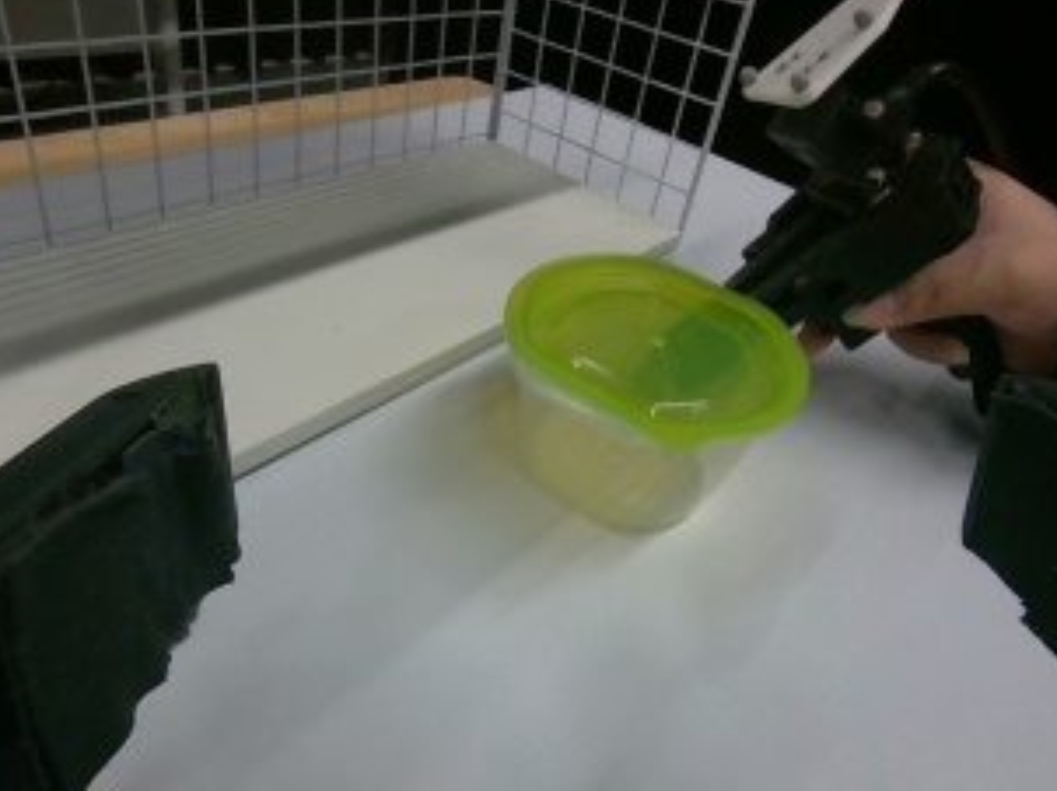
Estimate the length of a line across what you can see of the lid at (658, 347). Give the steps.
Physical span ≈ 9.9 cm
Edge pixels: (522, 279), (788, 412)
Apparent span = sqrt((788 - 522)^2 + (412 - 279)^2) = 297 px
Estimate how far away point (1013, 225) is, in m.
0.289
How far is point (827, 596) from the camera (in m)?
0.258
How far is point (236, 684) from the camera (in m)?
0.198
